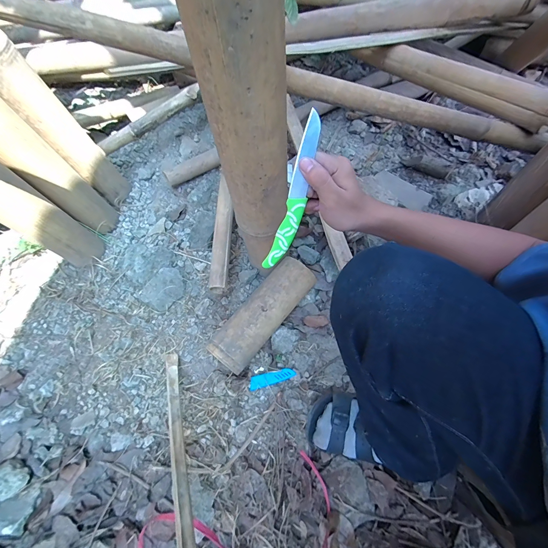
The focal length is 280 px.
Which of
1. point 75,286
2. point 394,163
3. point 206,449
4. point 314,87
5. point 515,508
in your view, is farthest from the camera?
point 394,163

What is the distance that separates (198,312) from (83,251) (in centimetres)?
30.2

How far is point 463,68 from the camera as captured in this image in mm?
578

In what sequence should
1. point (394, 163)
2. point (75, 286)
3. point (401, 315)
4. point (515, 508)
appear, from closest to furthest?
1. point (401, 315)
2. point (515, 508)
3. point (75, 286)
4. point (394, 163)

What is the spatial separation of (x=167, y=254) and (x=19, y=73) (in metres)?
0.401

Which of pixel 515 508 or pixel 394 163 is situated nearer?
pixel 515 508

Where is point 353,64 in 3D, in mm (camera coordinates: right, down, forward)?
(271, -717, 961)

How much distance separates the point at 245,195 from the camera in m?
0.436

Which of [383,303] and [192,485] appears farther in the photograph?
[192,485]

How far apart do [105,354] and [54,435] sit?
17.9 cm

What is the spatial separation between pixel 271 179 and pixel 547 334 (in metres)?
0.354

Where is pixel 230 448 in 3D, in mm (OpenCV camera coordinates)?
(-87, 344, 554)

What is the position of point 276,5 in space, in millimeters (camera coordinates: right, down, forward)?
(2, -242, 253)

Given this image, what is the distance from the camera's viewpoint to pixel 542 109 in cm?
48.4

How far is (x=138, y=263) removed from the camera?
0.666m

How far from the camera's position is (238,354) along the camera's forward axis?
1.784 feet

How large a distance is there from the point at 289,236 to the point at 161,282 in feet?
1.394

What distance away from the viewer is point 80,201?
0.634 metres

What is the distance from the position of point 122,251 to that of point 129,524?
1.850ft

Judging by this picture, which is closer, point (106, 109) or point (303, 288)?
point (303, 288)

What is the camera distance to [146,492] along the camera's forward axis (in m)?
0.538

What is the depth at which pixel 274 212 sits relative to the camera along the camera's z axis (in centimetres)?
47.6

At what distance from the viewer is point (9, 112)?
18.72 inches
